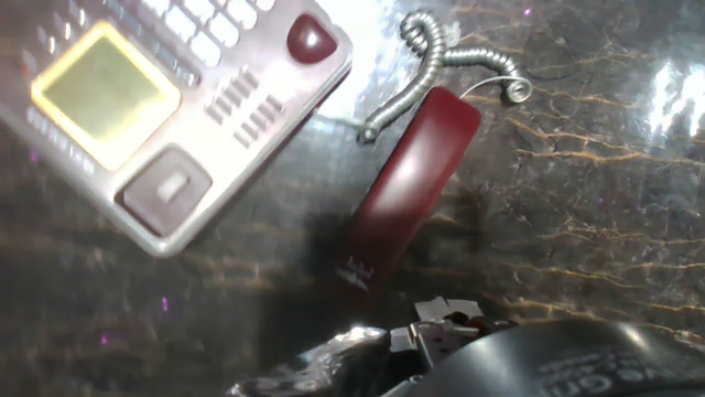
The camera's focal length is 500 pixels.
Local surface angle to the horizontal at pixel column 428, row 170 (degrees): 5
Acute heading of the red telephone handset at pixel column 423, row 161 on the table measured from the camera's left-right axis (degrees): 59
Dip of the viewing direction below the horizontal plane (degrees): 82
